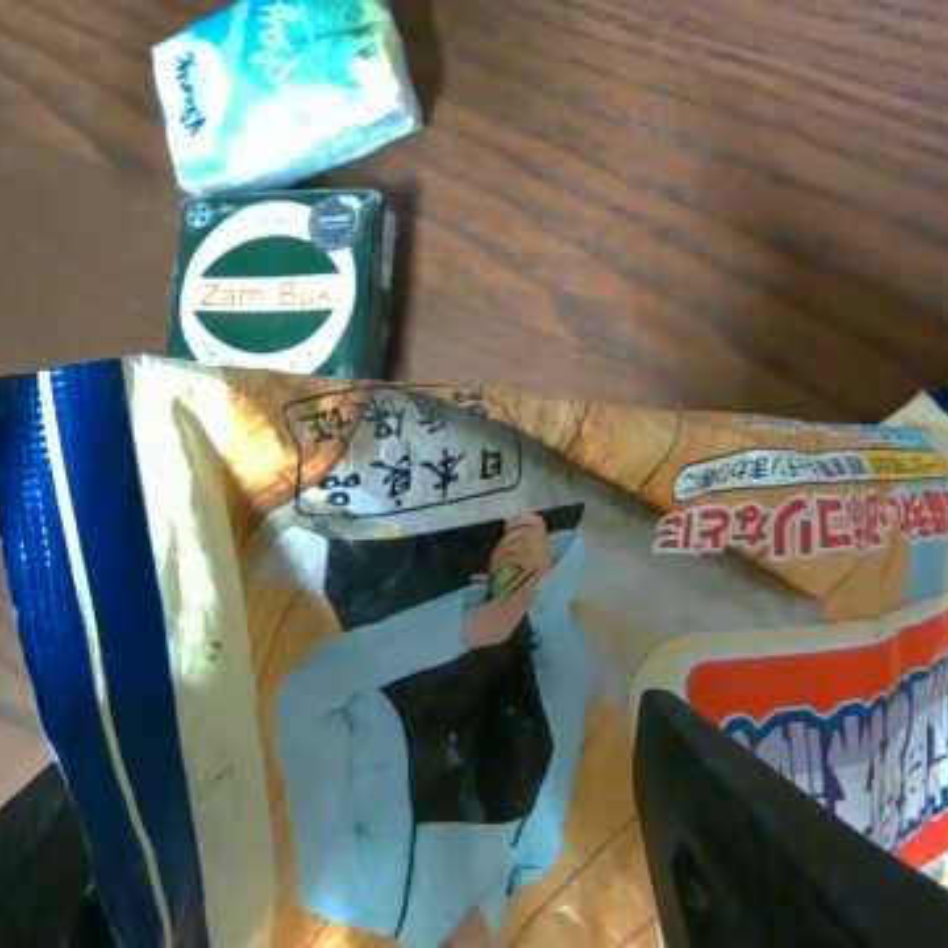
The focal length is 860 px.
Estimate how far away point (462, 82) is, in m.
0.261
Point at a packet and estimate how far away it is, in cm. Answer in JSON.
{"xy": [283, 75], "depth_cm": 24.4}
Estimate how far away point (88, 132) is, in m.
0.304
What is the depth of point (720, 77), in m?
0.237
